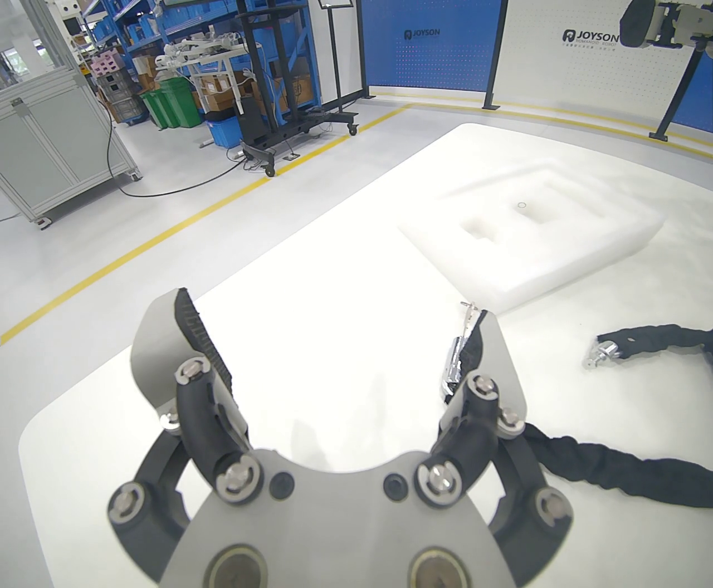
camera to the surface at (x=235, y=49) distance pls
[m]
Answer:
1.93 m
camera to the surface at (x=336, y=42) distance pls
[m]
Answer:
2.73 m
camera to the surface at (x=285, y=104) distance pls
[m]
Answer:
2.55 m
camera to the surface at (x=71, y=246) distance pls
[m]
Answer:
1.70 m
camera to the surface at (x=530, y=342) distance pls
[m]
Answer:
0.27 m
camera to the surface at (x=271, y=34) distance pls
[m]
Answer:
2.06 m
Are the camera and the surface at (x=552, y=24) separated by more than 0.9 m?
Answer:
yes
